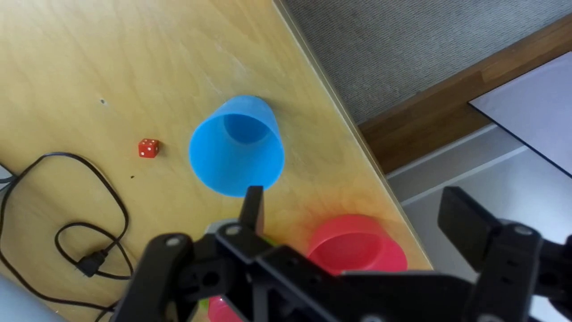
The surface at (473,48) from the surface at (393,134), distance, in m? -> Just about 0.365 m.
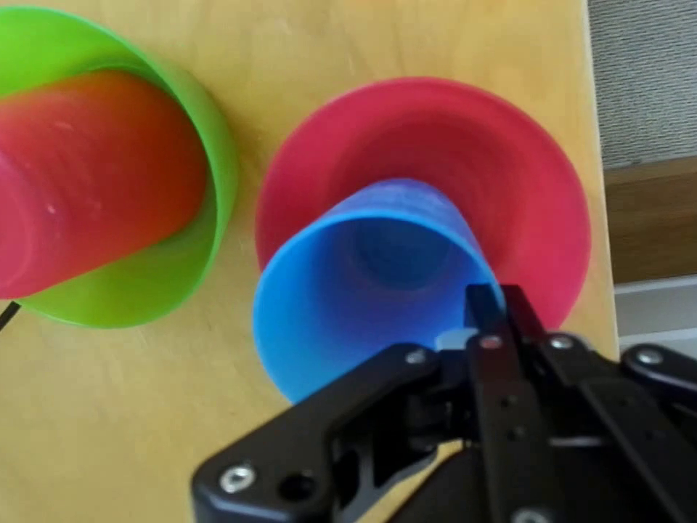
The surface at (595,237) from the surface at (156,203), distance, in m? -> Just about 0.179 m.
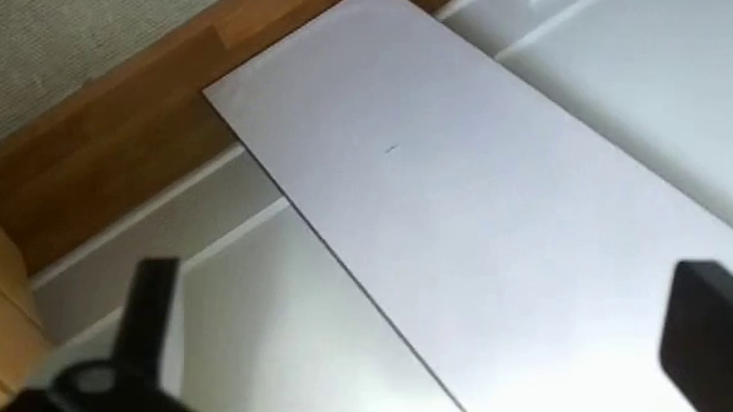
The surface at (242,240) from the surface at (651,97), distance, in m? -> Just about 0.585 m.
